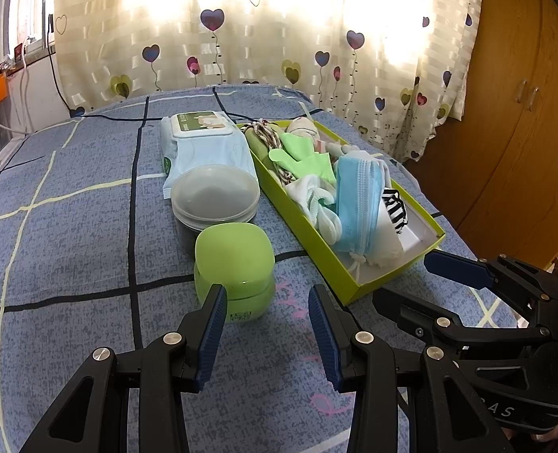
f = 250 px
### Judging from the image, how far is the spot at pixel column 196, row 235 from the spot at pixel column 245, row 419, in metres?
0.135 meters

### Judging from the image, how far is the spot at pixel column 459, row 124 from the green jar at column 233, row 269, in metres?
1.032 meters

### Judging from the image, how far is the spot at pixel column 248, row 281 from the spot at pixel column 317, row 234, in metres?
0.087 meters

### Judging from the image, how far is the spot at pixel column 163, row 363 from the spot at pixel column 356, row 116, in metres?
0.908 meters

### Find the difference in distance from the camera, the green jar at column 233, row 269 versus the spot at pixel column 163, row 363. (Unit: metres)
0.076 meters

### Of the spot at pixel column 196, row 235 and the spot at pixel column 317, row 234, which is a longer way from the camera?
The spot at pixel column 317, row 234

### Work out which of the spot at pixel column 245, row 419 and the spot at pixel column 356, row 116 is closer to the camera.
The spot at pixel column 245, row 419

